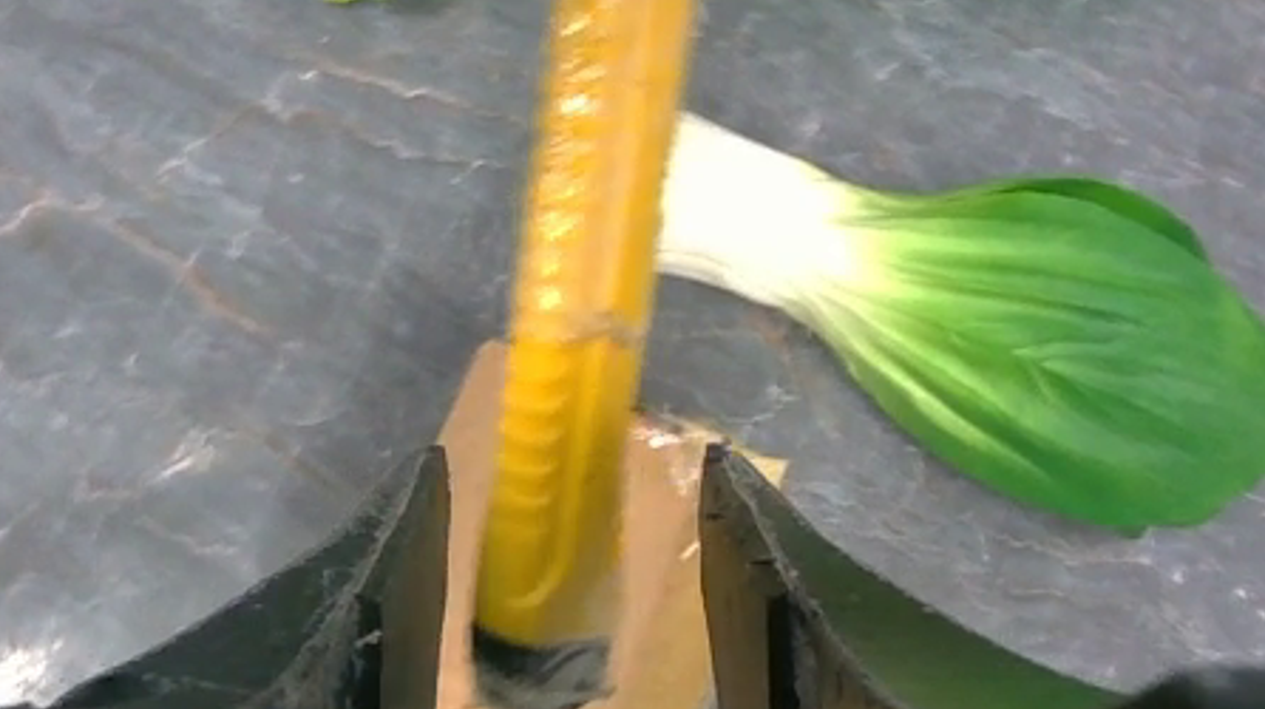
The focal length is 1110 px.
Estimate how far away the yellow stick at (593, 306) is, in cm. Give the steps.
Actual span ≈ 1.5 cm
Endpoints: (515, 296), (647, 313)
Span in pixels = √((647 - 515)² + (313 - 296)²) = 133 px
Depth = focal length × actual span / span in pixels = 1110 × 1.5 / 133 = 12.5 cm
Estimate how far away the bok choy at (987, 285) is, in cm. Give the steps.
Actual span ≈ 8.9 cm
Endpoints: (944, 457), (1013, 182)
Span in pixels = √((1013 - 944)² + (457 - 182)²) = 284 px
Depth = focal length × actual span / span in pixels = 1110 × 8.9 / 284 = 34.8 cm
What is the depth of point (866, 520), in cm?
36.9
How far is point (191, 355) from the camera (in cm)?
34.0
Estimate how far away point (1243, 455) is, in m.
0.33
